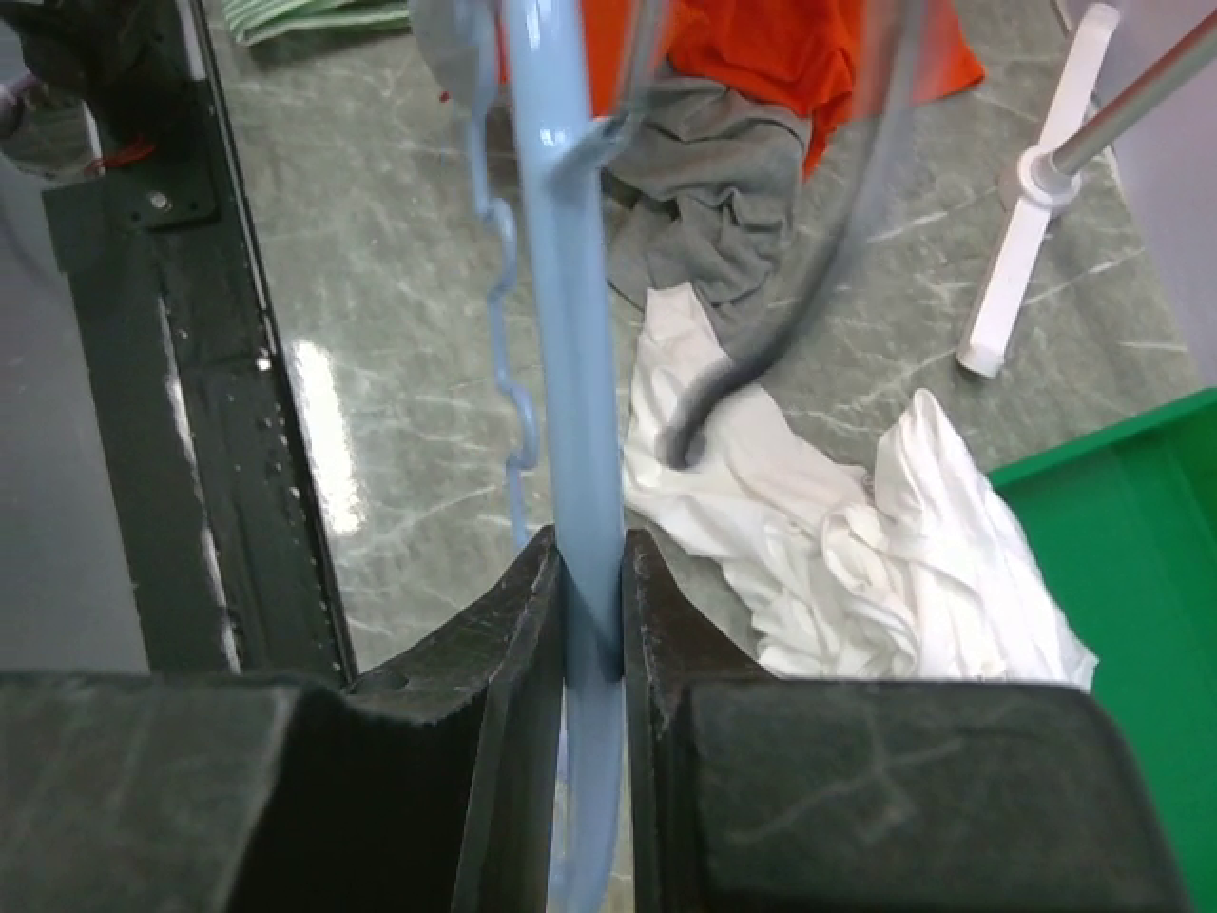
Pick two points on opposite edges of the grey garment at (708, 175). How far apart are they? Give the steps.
Real size ≈ 14.7 cm
Edges: (675, 284), (734, 91)
Apparent size = √((734 − 675)² + (284 − 91)²) = 202 px
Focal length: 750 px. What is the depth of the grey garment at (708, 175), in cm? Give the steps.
Distance from the camera = focal length × real size ÷ apparent size = 750 × 14.7 ÷ 202 = 54.6 cm
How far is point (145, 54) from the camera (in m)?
0.488
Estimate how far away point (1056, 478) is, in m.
0.583
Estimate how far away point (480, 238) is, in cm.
56.7
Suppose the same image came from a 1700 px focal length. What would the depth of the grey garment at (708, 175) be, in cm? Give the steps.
Distance from the camera = focal length × real size ÷ apparent size = 1700 × 14.7 ÷ 202 = 123.7 cm
